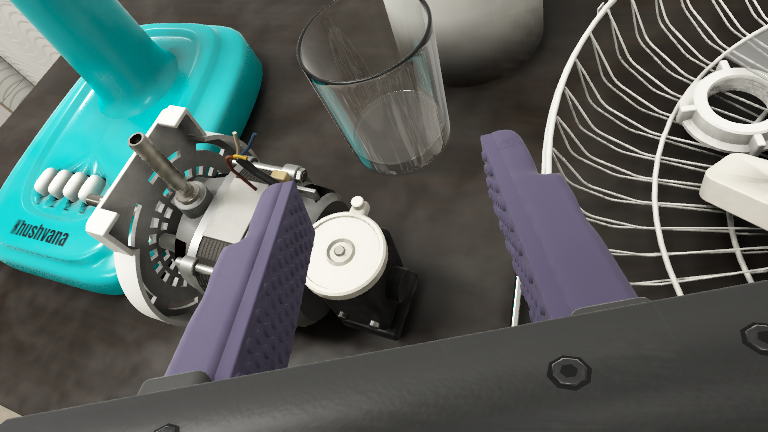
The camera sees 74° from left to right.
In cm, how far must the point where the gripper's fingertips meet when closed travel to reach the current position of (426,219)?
17.0

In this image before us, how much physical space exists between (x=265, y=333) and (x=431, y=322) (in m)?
0.189

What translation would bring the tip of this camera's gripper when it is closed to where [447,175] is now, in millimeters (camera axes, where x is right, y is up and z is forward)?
(39, 18, 181)

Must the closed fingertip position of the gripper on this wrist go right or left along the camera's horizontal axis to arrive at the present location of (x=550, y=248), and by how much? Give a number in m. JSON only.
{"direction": "right", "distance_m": 0.028}

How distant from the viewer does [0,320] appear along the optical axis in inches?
14.78

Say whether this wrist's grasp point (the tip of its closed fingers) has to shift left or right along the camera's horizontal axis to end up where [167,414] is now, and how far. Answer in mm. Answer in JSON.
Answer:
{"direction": "left", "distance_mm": 31}

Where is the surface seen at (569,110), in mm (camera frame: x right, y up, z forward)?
(122, 69, 334)

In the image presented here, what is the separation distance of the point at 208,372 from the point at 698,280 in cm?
25.4

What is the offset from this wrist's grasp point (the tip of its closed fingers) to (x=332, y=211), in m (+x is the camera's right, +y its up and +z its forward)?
(-0.029, -0.007, 0.105)

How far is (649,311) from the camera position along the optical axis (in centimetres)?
6.1

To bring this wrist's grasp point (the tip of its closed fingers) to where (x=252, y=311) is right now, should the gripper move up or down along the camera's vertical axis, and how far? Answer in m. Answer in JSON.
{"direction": "down", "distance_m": 0.028}

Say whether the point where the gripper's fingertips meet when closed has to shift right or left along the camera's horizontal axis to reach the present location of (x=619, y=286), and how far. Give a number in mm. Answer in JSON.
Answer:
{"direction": "right", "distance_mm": 35}

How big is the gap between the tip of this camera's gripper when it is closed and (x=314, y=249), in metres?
0.091

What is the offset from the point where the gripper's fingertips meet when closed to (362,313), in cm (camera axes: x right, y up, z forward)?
(-1.4, -5.8, 10.7)

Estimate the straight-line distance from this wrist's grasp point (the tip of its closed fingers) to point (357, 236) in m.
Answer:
0.083

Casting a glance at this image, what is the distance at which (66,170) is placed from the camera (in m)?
0.377

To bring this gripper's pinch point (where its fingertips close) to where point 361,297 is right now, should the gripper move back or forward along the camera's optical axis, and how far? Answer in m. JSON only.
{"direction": "forward", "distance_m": 0.082}

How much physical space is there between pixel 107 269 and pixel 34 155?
0.466 feet

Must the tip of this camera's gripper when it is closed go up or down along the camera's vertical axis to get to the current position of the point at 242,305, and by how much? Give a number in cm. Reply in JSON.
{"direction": "down", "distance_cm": 2.7}

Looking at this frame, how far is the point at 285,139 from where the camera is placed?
0.392m
